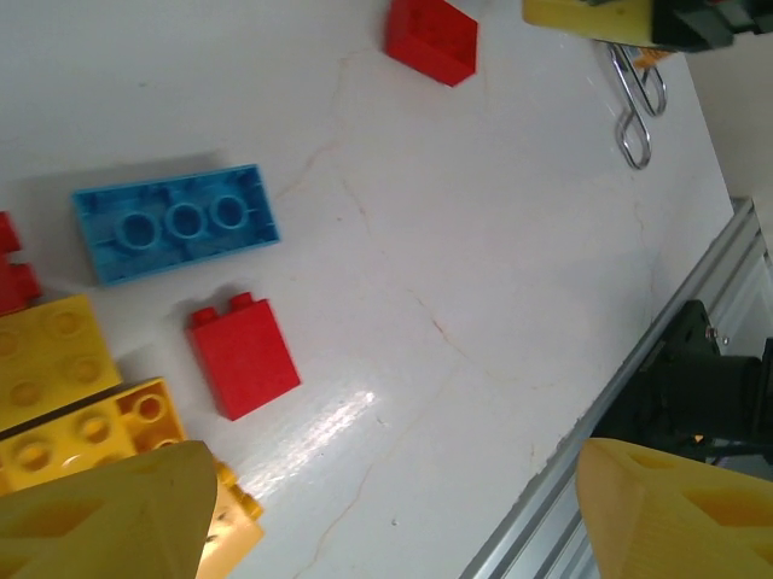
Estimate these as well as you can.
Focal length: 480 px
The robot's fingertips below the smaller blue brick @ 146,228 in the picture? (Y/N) Y
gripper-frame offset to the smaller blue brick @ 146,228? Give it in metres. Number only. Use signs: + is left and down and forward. 0.084, -0.021, 0.085
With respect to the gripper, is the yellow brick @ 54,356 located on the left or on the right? left
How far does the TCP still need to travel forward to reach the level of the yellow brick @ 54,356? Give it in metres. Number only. 0.050
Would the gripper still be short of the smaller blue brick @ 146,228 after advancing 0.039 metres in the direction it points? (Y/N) Y
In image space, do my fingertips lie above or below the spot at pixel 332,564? above
